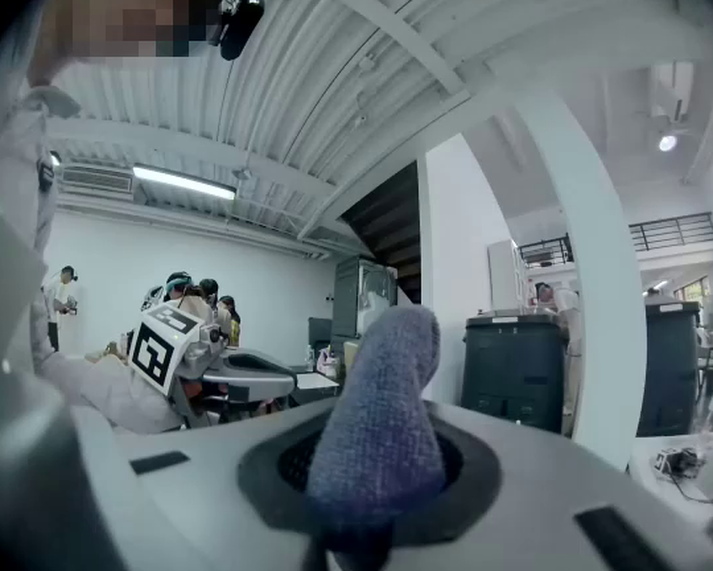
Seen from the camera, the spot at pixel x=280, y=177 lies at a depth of 200.5 cm.
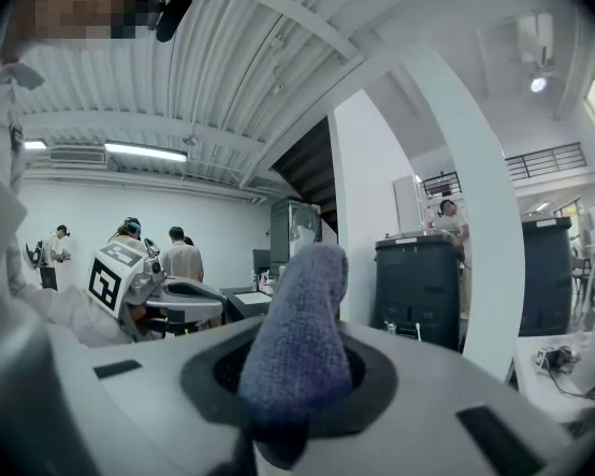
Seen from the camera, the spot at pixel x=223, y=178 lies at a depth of 309.4 cm.
